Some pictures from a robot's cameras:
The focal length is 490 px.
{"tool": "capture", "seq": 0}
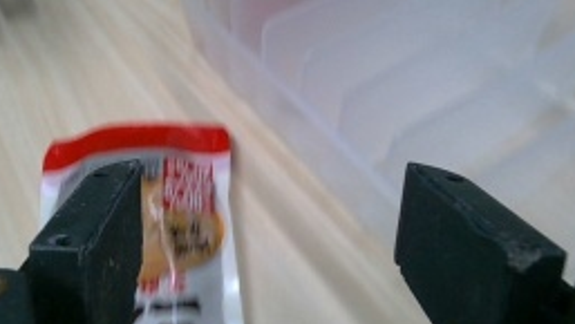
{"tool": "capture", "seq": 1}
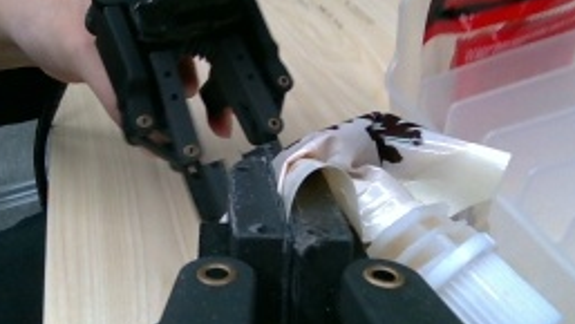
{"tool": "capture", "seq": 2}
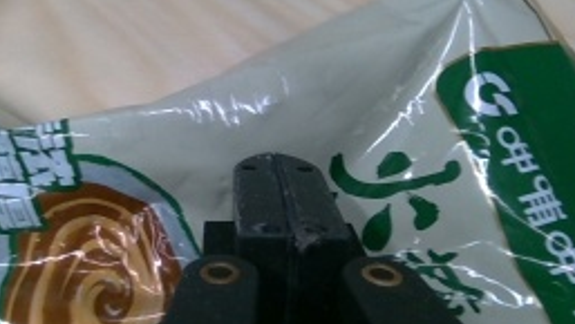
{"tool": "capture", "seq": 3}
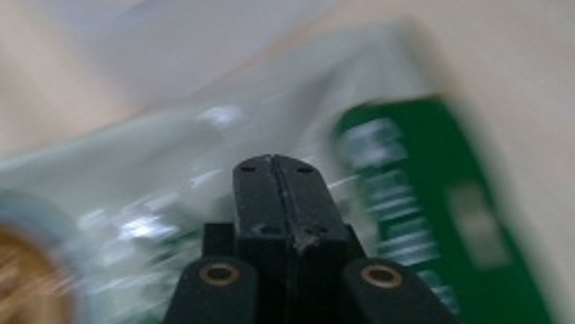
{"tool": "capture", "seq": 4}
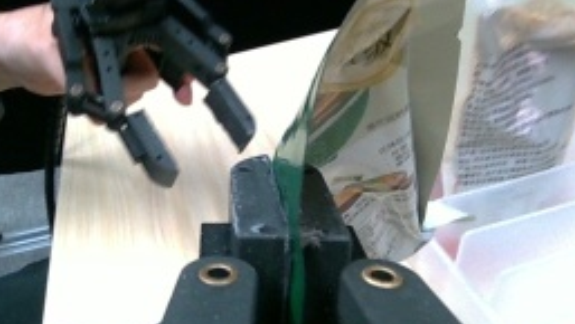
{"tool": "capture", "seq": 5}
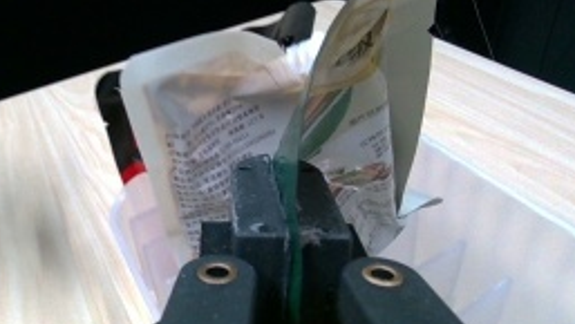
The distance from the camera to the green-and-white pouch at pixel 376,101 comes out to 15.1 centimeters.
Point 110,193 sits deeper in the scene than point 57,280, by 6.5 centimeters.
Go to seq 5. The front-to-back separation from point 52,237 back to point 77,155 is 7.7 centimeters.
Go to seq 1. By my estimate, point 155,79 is 19.9 centimeters from the camera.
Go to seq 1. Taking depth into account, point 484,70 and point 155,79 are 17.3 centimeters apart.
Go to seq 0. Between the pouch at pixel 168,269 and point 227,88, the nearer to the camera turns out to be the pouch at pixel 168,269.
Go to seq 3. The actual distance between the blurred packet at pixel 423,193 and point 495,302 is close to 3.2 centimeters.
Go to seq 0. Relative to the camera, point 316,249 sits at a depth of 21.1 centimeters.
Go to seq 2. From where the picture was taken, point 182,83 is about 12.3 centimeters away.
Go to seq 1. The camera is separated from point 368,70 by 38.3 centimeters.
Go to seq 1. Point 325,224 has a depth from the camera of 8.0 centimeters.
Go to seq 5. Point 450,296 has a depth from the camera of 24.7 centimeters.
